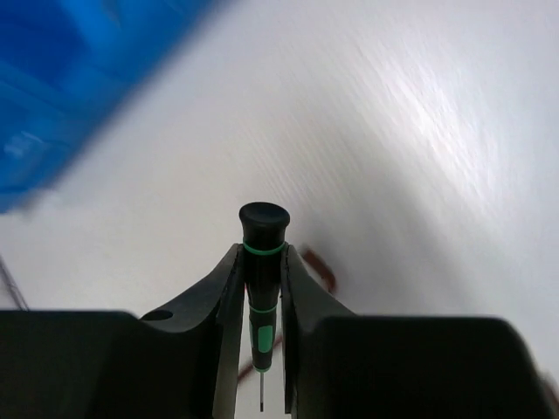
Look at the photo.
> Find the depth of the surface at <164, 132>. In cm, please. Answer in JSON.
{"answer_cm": 28.4}
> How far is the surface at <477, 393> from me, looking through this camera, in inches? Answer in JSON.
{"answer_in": 1.2}
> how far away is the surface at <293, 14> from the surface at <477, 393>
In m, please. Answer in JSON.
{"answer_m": 0.257}
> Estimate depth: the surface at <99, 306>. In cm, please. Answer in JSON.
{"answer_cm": 33.9}
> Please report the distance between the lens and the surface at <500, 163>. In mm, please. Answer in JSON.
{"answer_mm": 205}
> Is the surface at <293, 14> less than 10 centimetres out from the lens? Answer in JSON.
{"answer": false}
